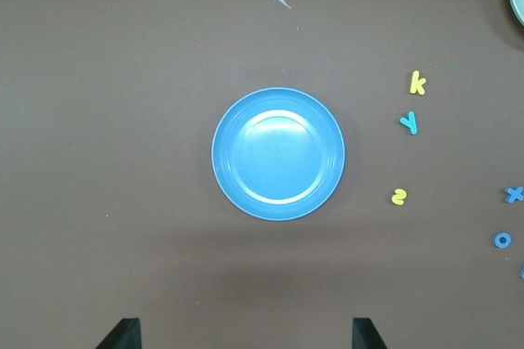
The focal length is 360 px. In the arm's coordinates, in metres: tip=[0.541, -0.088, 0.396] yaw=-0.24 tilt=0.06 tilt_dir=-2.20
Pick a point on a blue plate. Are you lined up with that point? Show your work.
Blue plate: pixel (279, 150)
Spot straight below the gripper: (269, 194)
Offset right in the picture ~ 0.016 m
Offset up in the picture ~ 0.067 m
Picture right, in the arm's axes = (cos(yaw), sin(yaw)) = (cos(-0.24), sin(-0.24)) = (0.971, -0.238)
Picture up, in the arm's axes = (-sin(yaw), cos(yaw)) = (0.238, 0.971)
Move = offset right * picture right + offset up * picture up = 0.016 * (0.971, -0.238) + 0.067 * (0.238, 0.971) = (0.031, 0.061) m
Target = tip + move = (0.541, -0.088) + (0.031, 0.061) = (0.572, -0.027) m
Length of the move = sqrt(0.031**2 + 0.061**2) = 0.068 m
Lined up (within 0.02 m)? 0.068 >= 0.02, so no
